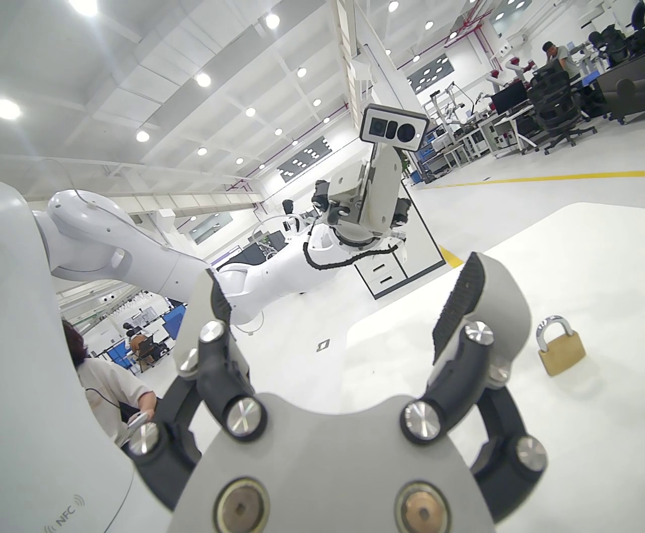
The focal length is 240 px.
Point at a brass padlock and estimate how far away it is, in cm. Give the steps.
Location: (565, 350)
Opposite edges: (538, 352), (578, 334)
Apparent size = sqrt((578 - 538)^2 + (352 - 334)^2) = 44 px
Actual size: about 4.2 cm
Distance from the camera = focal length * actual size / apparent size = 240 * 4.2 / 44 = 22.9 cm
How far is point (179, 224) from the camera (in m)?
6.13
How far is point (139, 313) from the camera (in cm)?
560.2
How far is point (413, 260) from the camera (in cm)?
216.0
